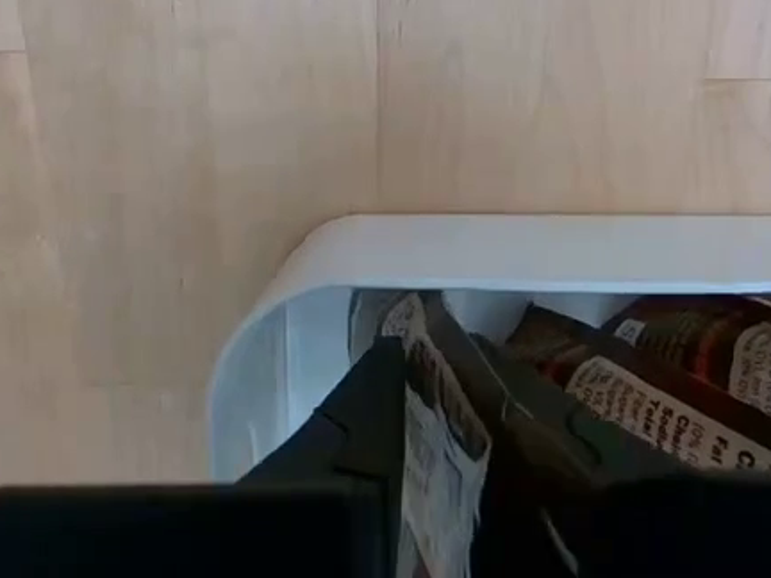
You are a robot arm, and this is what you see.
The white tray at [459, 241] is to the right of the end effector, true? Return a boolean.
true
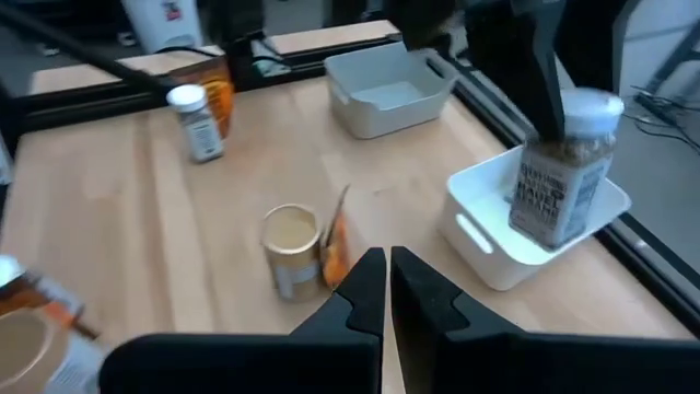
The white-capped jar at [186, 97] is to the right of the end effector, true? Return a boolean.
false
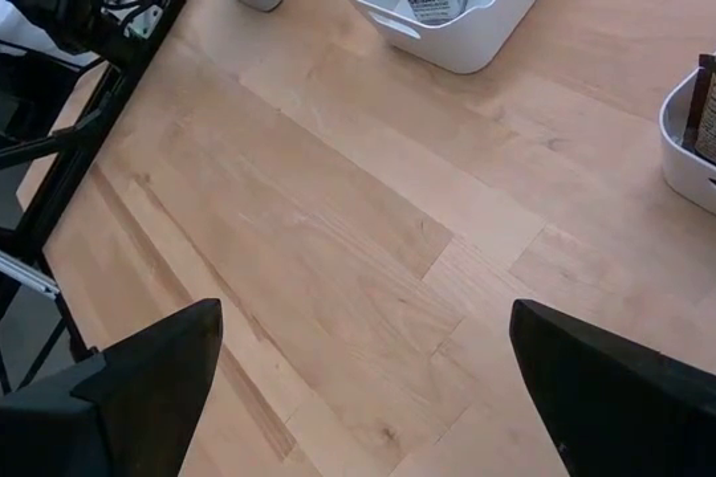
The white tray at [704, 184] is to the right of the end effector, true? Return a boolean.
true
